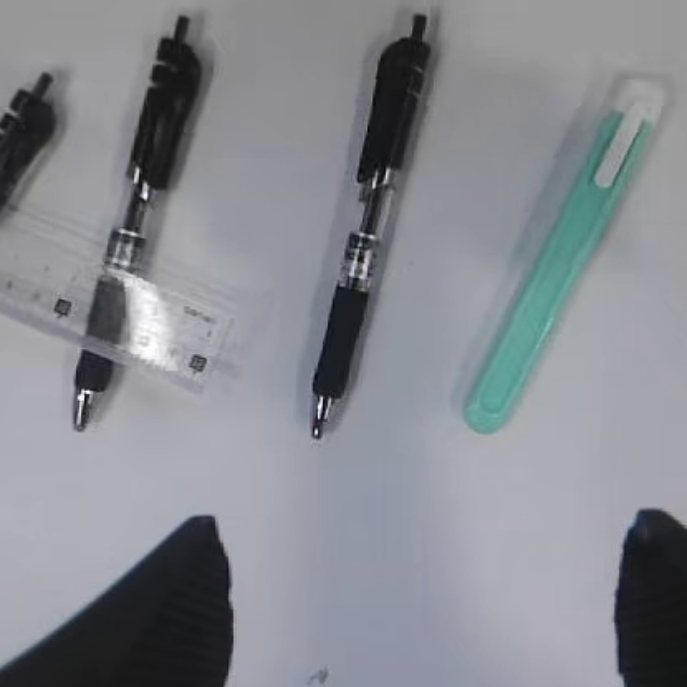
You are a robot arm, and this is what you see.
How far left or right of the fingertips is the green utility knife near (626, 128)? right by 7.0 cm
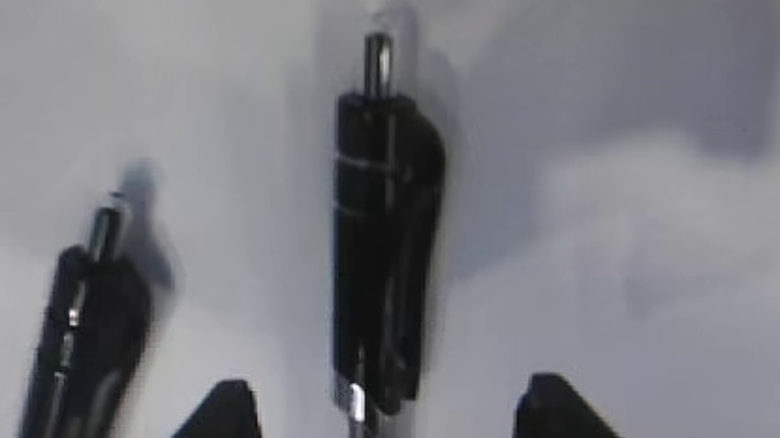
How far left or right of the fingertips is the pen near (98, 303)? left by 4.3 cm
